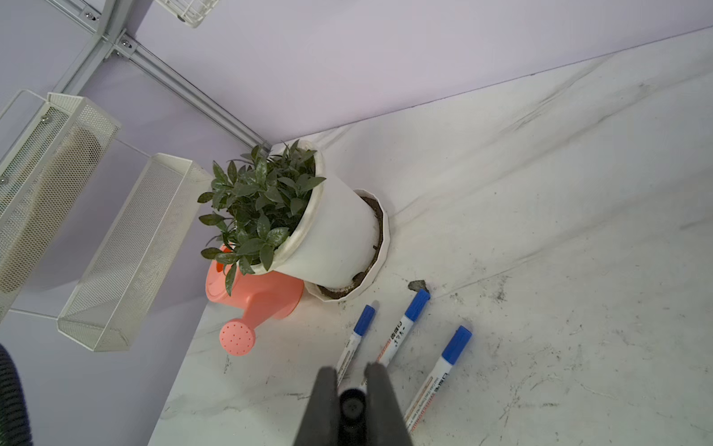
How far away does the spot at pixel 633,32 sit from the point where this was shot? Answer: 30.0 centimeters
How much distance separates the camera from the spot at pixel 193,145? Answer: 68.6 centimeters
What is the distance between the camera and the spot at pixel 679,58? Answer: 27.8 centimeters
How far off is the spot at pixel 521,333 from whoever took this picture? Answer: 27.9 centimeters
